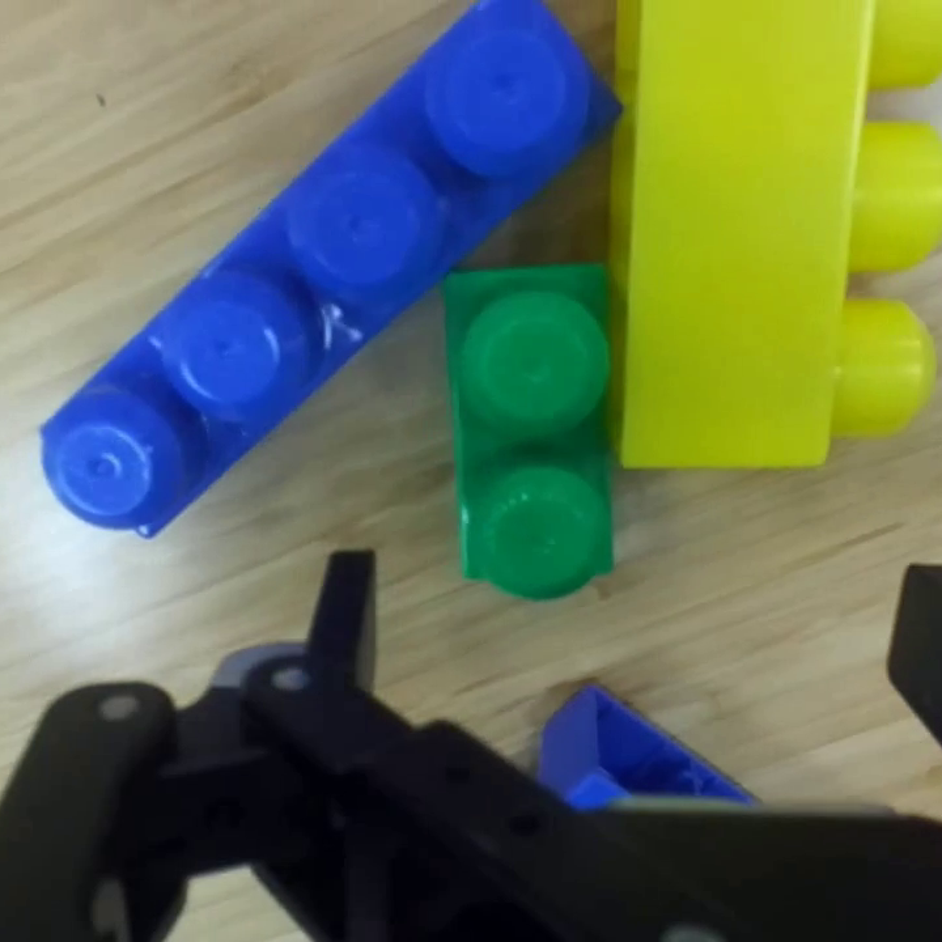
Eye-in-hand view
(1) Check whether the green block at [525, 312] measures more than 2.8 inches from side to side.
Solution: No.
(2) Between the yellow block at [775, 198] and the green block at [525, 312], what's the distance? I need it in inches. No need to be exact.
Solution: 2 inches.
